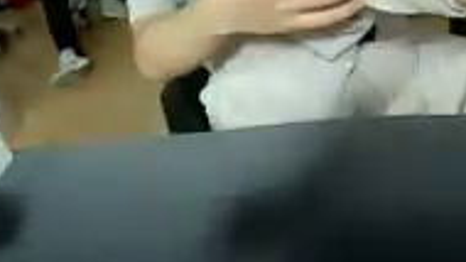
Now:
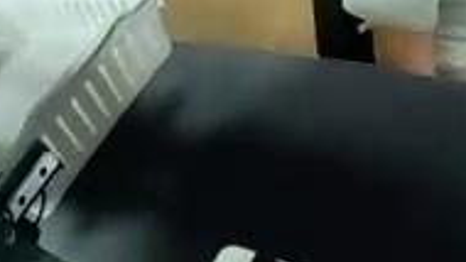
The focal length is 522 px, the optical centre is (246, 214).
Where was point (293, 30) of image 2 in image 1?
hidden
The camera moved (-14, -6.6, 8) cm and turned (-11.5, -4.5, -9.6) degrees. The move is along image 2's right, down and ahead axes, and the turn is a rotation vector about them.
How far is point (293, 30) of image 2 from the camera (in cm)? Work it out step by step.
In image 1: hidden, so can't triangulate
Depth ≈ 163.6 cm
